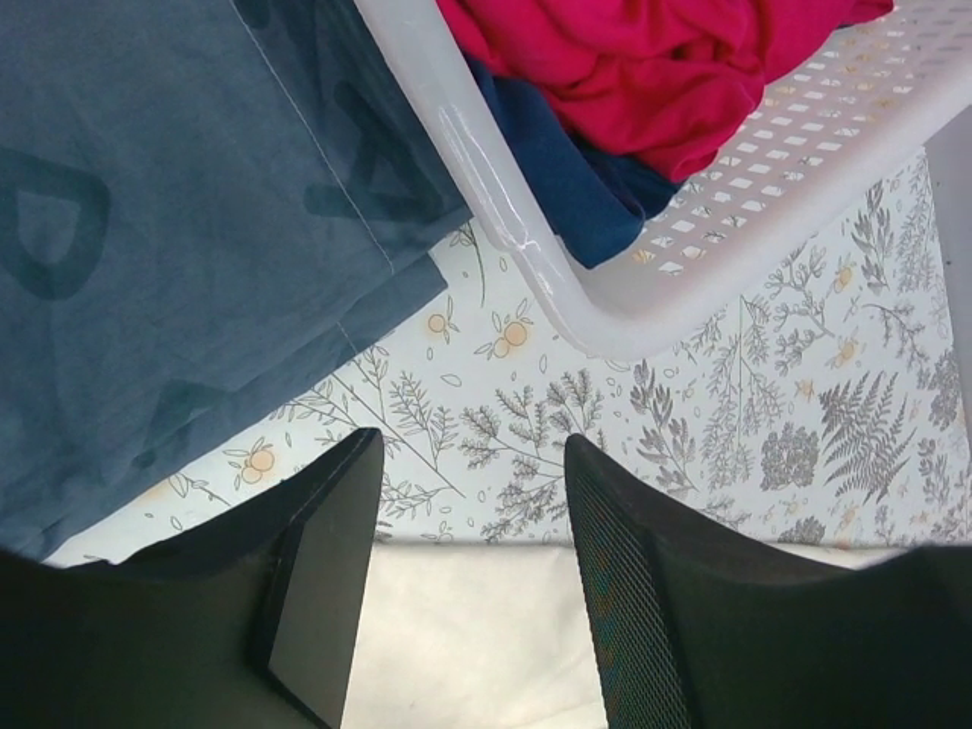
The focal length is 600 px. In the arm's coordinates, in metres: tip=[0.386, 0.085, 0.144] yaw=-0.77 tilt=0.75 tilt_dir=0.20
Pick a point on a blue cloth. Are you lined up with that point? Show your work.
Blue cloth: pixel (596, 196)
Spot straight below the gripper: (347, 348)
Error right in the image ≈ 0.067 m
Error up in the image ≈ 0.060 m
Image right, in the arm's axes = (cos(yaw), sin(yaw)) = (cos(-0.77), sin(-0.77)) = (0.718, -0.696)
Image up, in the arm's axes = (-sin(yaw), cos(yaw)) = (0.696, 0.718)
Move = error right × image right + error up × image up = 0.067 × (0.718, -0.696) + 0.060 × (0.696, 0.718) = (0.090, -0.004) m
Target = tip + move = (0.386, 0.085) + (0.090, -0.004) = (0.476, 0.081) m
Distance to move = √(0.090² + (-0.004)²) = 0.090 m
Lined up (within 0.02 m)? 0.090 ≥ 0.02, so no
